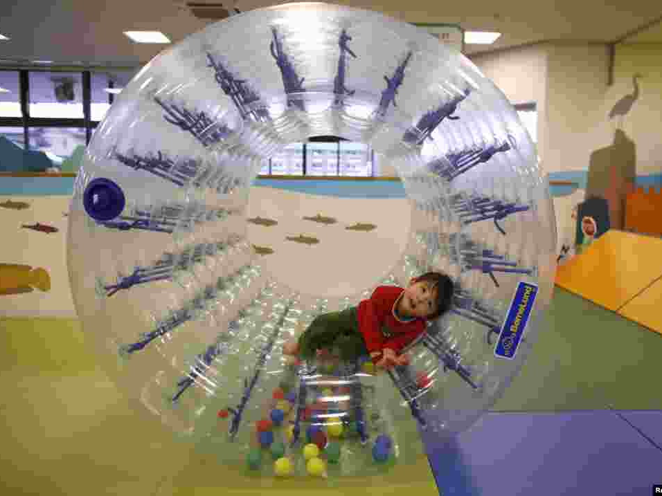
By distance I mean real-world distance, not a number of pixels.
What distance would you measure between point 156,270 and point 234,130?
1.82 ft

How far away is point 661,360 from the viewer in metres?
2.70

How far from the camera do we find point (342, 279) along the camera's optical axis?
12.4 ft

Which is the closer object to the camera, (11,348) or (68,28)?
(11,348)

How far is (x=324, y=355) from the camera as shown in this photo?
1.98 m

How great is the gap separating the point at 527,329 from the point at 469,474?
1.74 ft

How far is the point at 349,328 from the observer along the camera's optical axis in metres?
2.02

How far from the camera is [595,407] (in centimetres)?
216

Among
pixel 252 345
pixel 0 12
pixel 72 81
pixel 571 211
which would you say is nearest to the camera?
pixel 252 345

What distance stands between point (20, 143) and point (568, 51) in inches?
341

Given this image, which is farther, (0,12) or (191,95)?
(0,12)

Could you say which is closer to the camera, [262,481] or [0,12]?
[262,481]

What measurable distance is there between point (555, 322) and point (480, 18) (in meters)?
3.70

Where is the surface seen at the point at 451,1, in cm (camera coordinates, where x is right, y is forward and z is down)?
(120, 505, -245)

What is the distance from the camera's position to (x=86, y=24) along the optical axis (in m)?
6.10

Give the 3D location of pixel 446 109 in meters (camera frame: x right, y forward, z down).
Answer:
(0.37, 1.61, -0.44)

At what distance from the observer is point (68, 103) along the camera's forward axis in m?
8.56

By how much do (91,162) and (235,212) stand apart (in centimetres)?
103

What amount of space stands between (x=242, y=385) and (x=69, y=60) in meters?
8.18

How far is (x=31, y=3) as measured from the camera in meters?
5.45

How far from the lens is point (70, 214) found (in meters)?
1.53

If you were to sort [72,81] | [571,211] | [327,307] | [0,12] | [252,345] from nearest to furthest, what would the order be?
[252,345]
[327,307]
[571,211]
[0,12]
[72,81]

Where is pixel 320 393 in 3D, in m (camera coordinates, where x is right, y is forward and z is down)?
(-0.04, 1.78, 0.51)
